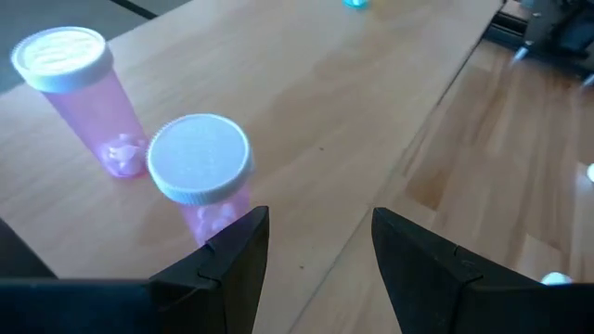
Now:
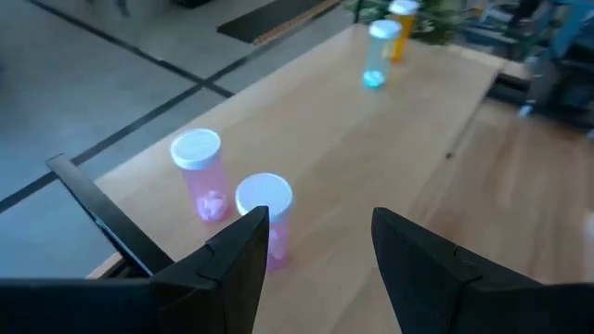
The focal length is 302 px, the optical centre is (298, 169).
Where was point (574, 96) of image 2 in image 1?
[574, 37]
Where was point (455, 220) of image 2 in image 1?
[441, 173]
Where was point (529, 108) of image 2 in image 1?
[525, 51]
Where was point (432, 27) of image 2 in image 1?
out of view
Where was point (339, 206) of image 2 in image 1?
[304, 154]
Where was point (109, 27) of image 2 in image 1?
out of view
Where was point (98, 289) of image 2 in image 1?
on the gripper
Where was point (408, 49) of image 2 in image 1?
out of view
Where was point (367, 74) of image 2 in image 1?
out of view
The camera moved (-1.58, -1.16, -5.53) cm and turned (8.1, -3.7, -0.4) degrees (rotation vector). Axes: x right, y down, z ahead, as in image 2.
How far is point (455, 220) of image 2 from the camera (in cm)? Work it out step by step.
In image 1: (441, 173)
Lens distortion: small
Without the rotation = (441, 173) rotated by (-8.1, 3.7, 0.4) degrees = (467, 218)
Disparity in x = 467 − 455 = 12 px
Pixels from centre = 467 − 298 = 169 px
Depth = (focal length × move right − pixels from centre × move ahead) ÷ disparity = (302 × (-1.58) − 169 × (-5.53)) ÷ 12 = (-477.16 − (-934.57)) ÷ 12 = 457.41 ÷ 12 = 38.1 cm
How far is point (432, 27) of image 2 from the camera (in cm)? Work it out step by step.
In image 1: out of view, so can't triangulate
Depth ≈ 46.2 cm
